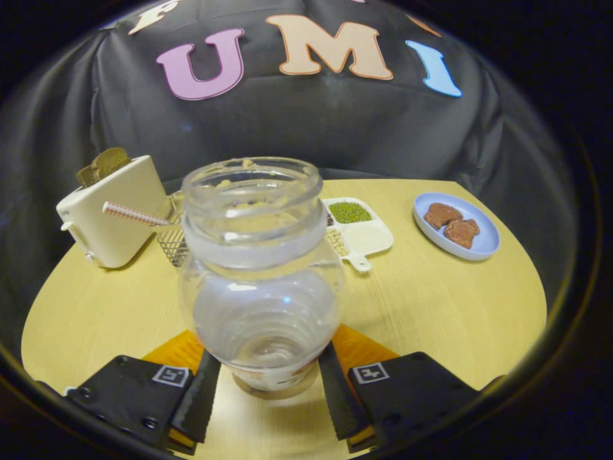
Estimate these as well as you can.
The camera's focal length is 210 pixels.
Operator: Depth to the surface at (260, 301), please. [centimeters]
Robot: It's about 6.9 cm away.
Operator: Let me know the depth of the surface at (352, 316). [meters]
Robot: Close to 0.207 m.
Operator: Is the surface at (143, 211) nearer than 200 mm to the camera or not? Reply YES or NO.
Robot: NO.
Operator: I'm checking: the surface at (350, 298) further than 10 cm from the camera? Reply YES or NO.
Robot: YES.
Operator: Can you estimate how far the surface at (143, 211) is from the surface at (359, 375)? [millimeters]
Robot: It comes to 431 mm.
